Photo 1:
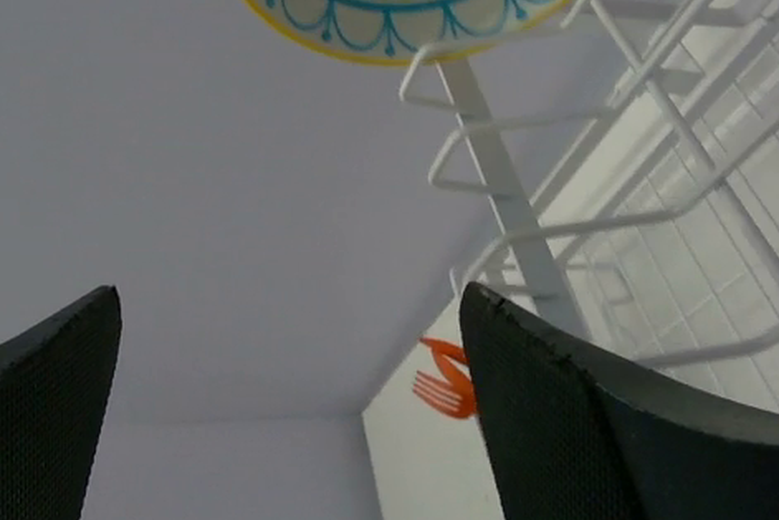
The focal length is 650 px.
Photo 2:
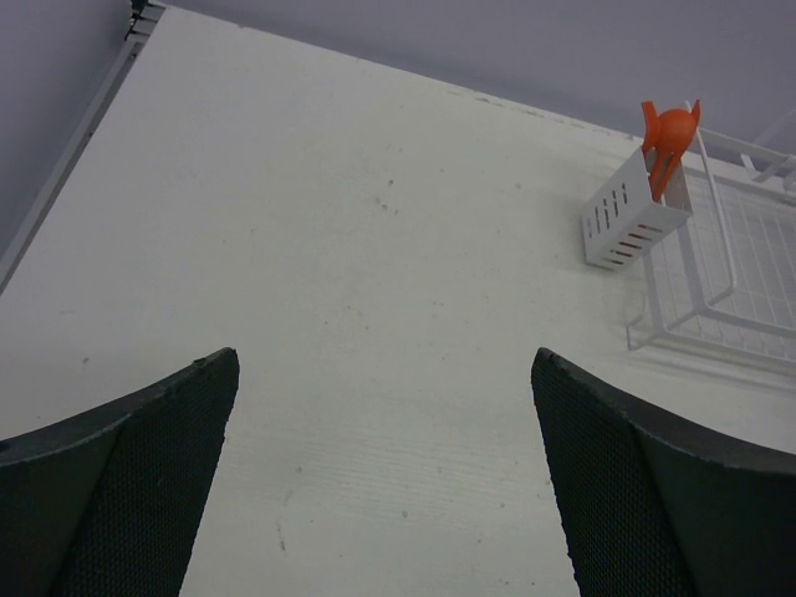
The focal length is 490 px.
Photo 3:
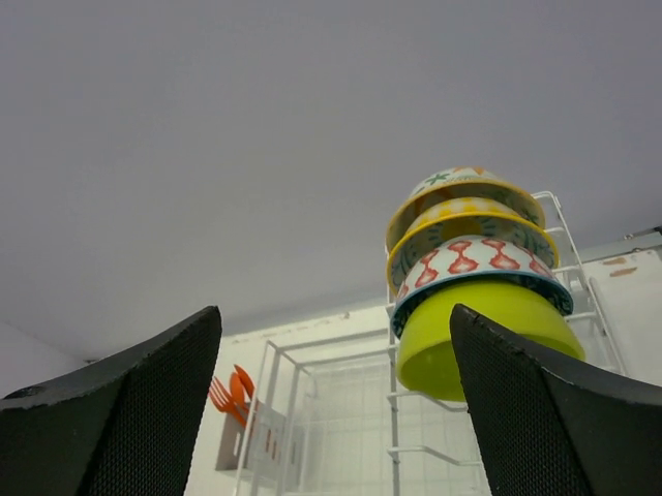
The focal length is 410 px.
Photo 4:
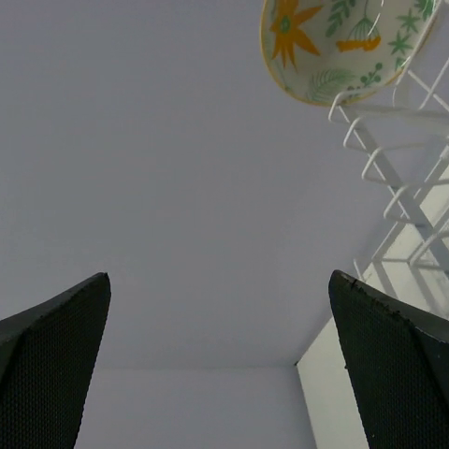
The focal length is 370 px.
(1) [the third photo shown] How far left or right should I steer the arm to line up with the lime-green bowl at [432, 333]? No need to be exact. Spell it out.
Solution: five centimetres to the right
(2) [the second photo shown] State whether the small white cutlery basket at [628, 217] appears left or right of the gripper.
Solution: right
